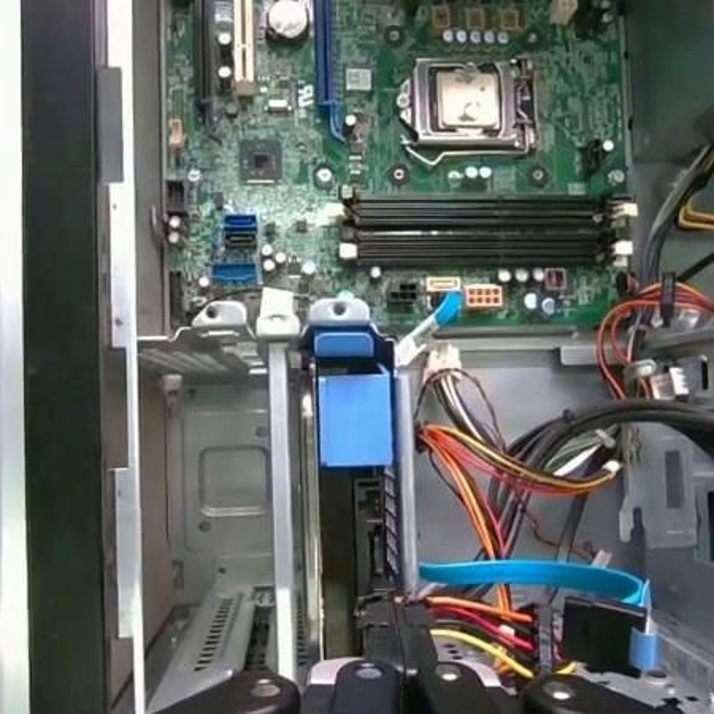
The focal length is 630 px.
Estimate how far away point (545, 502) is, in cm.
34.6
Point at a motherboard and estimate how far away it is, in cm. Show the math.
Pixel: (397, 154)
Opposite edges: (167, 165), (625, 165)
Size in pixels = 625 - 167 = 458 px
Physical size ≈ 24.8 cm
Distance = focal length · physical size / size in pixels = 630 · 24.8 / 458 = 34.1 cm
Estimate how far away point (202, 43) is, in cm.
32.2
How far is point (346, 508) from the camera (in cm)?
18.7
